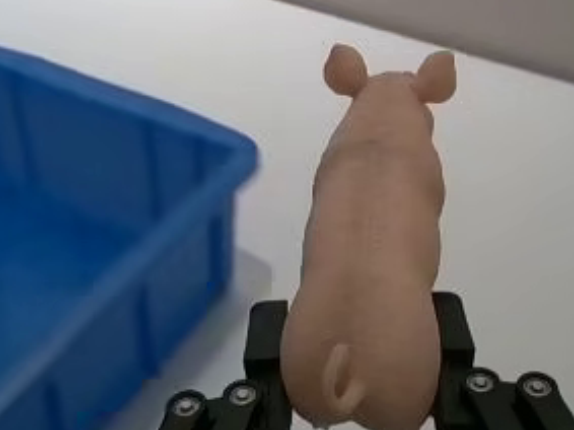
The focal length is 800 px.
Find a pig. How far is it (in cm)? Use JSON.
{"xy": [362, 337], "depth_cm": 15.0}
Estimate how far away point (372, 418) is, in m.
0.150
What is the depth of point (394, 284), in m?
0.156
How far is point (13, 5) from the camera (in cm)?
55.5
